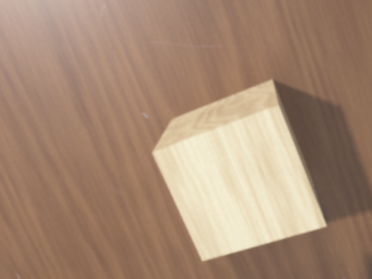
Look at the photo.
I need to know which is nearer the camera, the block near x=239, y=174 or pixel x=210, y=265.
the block near x=239, y=174

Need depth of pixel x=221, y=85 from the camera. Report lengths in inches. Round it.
9 inches

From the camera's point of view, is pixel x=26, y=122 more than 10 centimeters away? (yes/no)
yes

